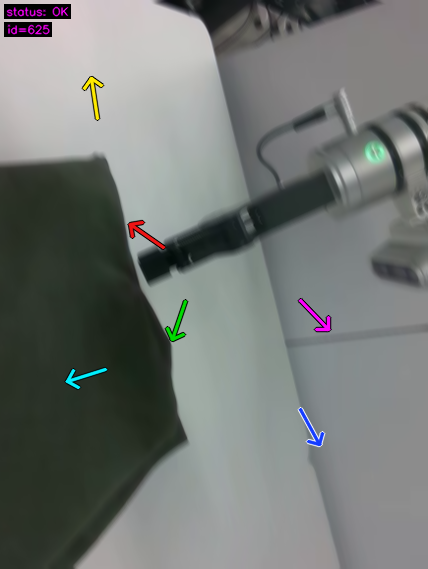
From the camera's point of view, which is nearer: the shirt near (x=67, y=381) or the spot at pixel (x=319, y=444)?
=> The shirt near (x=67, y=381).
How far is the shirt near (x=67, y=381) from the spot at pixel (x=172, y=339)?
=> 15.8 cm.
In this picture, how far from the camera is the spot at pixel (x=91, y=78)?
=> 47.3 cm.
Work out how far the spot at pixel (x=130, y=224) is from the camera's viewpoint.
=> 48.8 cm.
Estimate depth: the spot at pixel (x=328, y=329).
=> 82.4 cm.
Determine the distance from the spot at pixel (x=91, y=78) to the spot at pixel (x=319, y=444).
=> 61.5 cm.
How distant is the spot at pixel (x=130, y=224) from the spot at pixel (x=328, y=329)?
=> 42.0 cm.
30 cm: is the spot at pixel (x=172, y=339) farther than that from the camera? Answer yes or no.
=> Yes.
